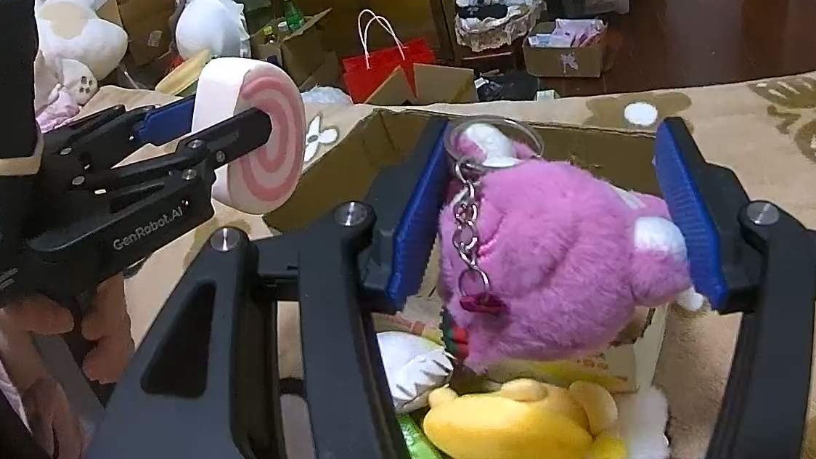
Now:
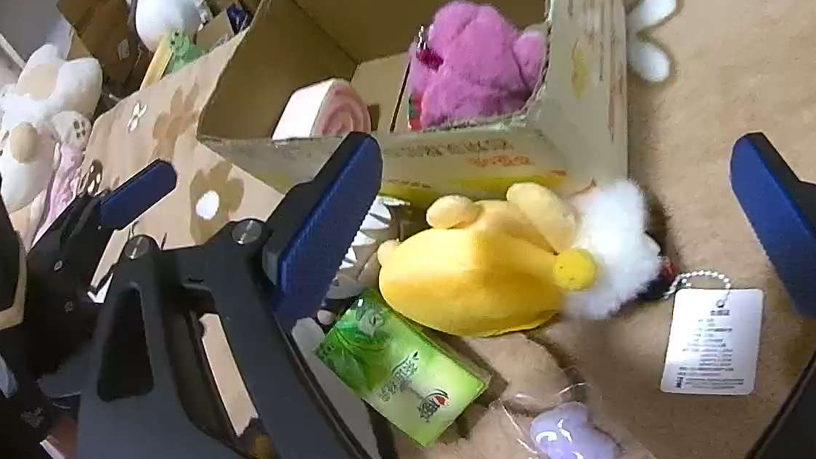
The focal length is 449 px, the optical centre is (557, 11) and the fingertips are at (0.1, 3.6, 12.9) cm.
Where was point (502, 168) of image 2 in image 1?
[577, 366]
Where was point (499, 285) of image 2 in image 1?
[540, 447]
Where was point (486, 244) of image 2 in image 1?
[542, 417]
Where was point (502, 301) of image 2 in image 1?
[535, 457]
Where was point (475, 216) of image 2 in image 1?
[542, 396]
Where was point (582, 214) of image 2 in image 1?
[622, 411]
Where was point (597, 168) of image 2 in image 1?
[642, 377]
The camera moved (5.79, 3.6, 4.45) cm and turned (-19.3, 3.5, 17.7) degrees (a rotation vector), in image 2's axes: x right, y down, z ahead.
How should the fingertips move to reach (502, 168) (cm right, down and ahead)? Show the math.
Same point in image 1: (577, 366)
Lens distortion: too large to triangulate
Estimated depth: about 16.0 cm
Right of the camera: about -2.1 cm
Down from the camera: about 5.9 cm
From the fingertips = (right, down, depth) - fingertips = (-2.1, 5.9, 16.0) - (0.1, 3.6, 12.9) = (-2.2, 2.3, 3.1) cm
Between the fingers? no
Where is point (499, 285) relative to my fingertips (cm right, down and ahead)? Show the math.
Same point in image 1: (540, 447)
Lens distortion: too large to triangulate
Estimated depth: about 14.0 cm
Right of the camera: about -2.1 cm
Down from the camera: about 9.9 cm
From the fingertips = (right, down, depth) - fingertips = (-2.1, 9.9, 14.0) - (0.1, 3.6, 12.9) = (-2.2, 6.3, 1.1) cm
Between the fingers? no
